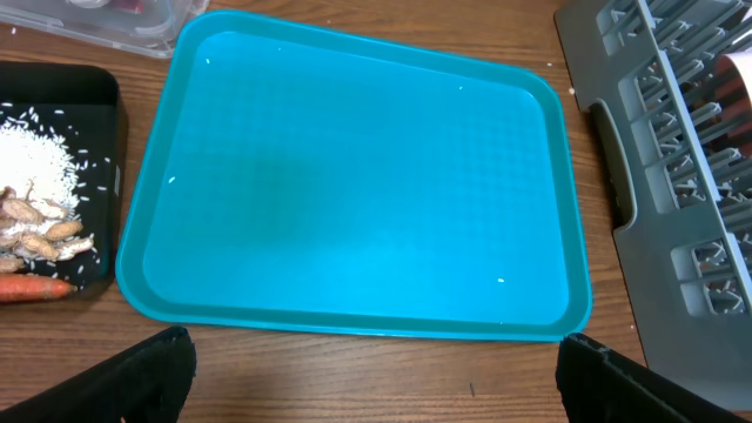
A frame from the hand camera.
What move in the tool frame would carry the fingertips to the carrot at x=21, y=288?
236 millimetres to the left, 84 millimetres down, 132 millimetres forward
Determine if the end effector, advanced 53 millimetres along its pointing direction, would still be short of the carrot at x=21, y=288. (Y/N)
Y
